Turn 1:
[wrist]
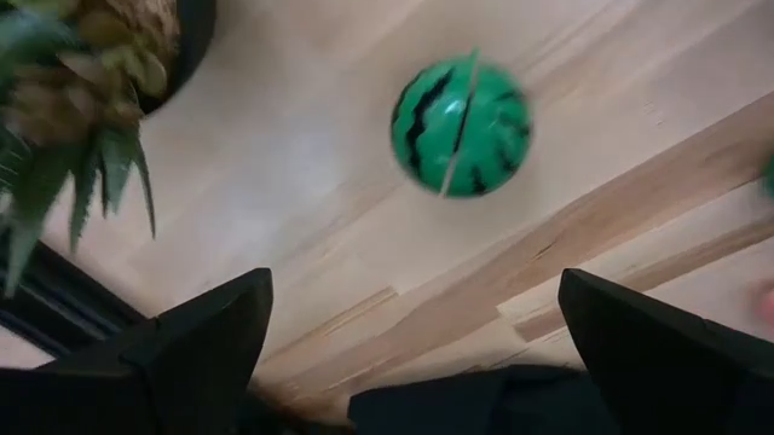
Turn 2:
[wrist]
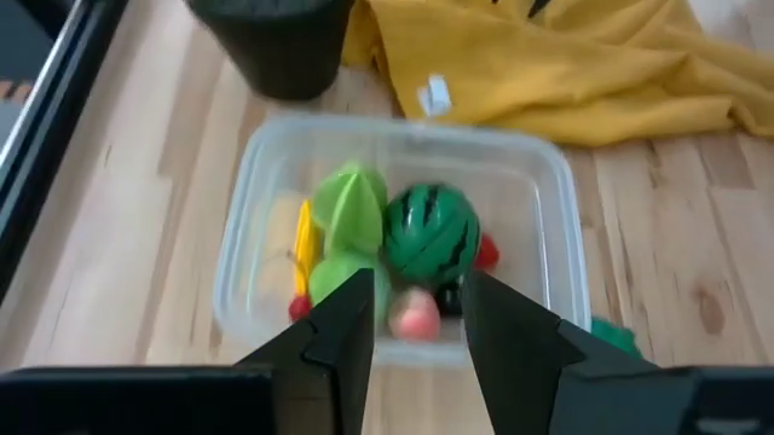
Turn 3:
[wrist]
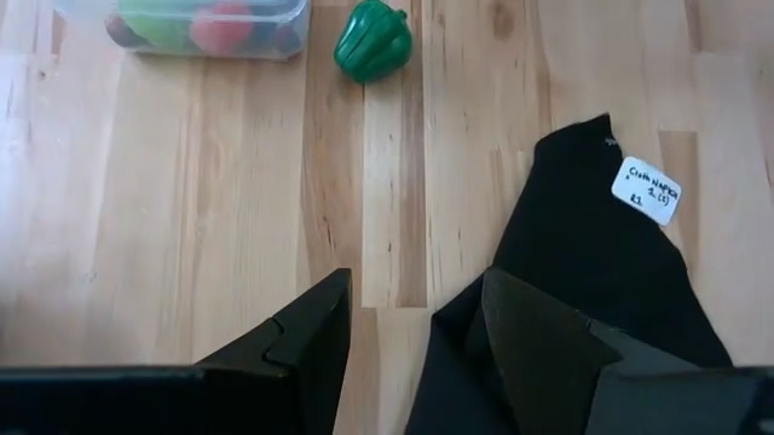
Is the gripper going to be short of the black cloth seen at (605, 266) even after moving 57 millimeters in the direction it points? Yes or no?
yes
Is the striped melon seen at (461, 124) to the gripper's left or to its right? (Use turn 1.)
right
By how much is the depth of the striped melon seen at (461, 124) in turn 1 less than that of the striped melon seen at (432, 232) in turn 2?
66 millimeters
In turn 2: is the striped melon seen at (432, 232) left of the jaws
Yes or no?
no
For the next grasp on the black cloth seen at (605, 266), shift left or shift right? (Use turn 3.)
right
